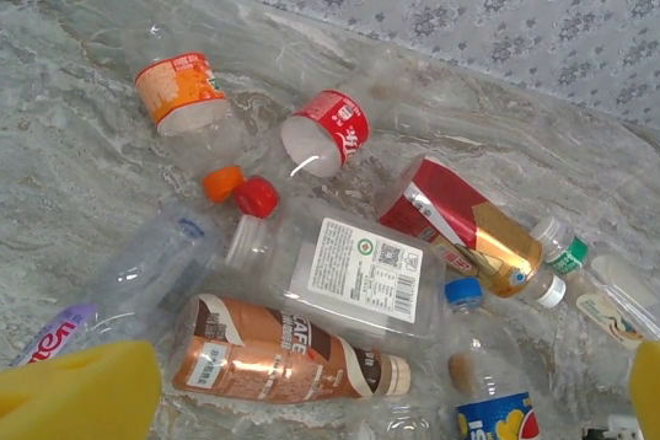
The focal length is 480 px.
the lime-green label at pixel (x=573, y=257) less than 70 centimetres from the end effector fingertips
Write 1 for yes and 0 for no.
1
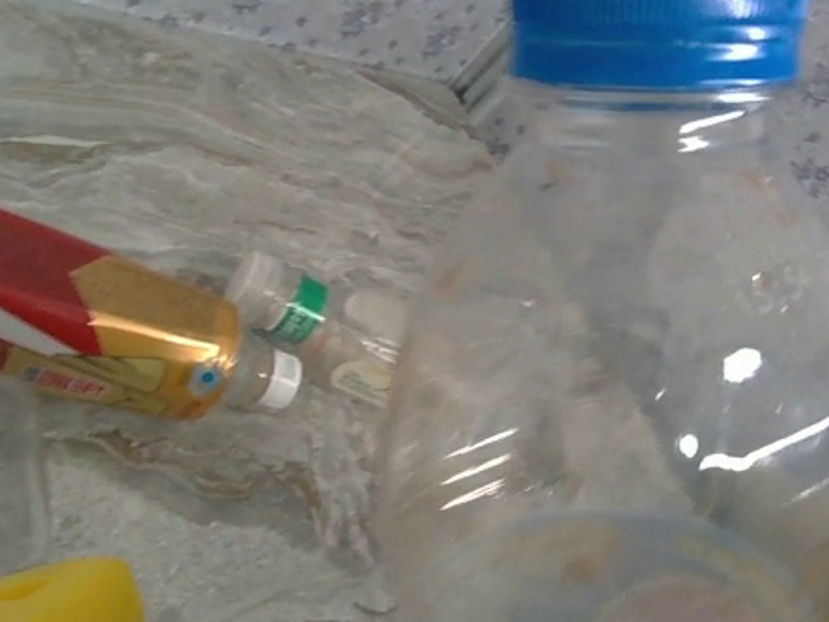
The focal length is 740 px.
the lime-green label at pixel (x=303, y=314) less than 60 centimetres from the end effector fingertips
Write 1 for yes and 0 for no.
1
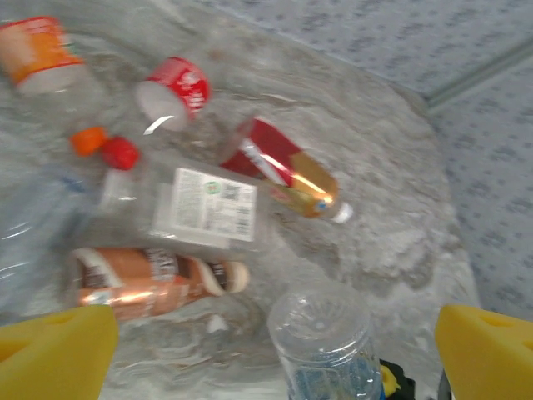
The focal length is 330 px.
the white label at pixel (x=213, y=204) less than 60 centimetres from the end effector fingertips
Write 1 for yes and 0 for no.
1
